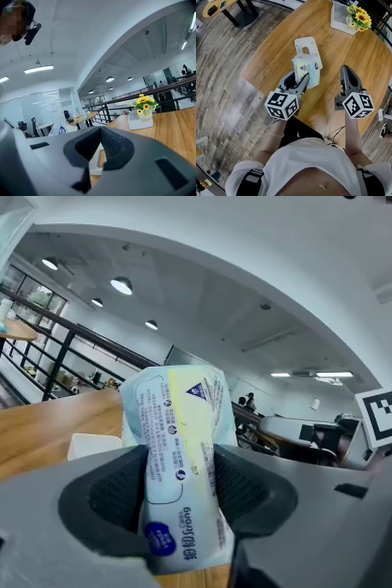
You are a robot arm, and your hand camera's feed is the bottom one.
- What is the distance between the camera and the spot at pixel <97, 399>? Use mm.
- It's roughly 603 millimeters from the lens.
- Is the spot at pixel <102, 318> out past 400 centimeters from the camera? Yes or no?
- Yes
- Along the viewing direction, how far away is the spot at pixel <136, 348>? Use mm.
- I'd say 5722 millimeters.
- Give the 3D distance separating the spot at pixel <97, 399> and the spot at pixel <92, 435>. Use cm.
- Roughly 37 centimeters.
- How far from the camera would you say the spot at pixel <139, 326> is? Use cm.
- The depth is 569 centimeters.
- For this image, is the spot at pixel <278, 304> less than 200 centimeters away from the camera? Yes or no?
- Yes
